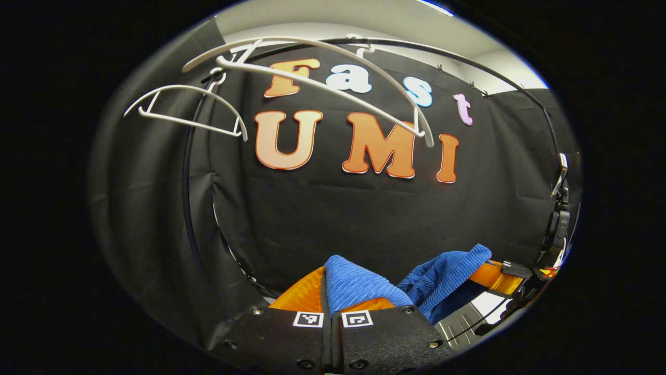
Estimate how far from the lens the spot at (353, 240) is. Report lengths in centimeters. Return JSON.
Answer: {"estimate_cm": 76.0}
What's the range from the camera to the spot at (406, 173) (centimeters)? Return JSON.
Answer: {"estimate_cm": 69.7}
From this vantage point, how far off is the spot at (277, 108) (centimeters)? Return JSON.
Answer: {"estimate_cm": 64.4}
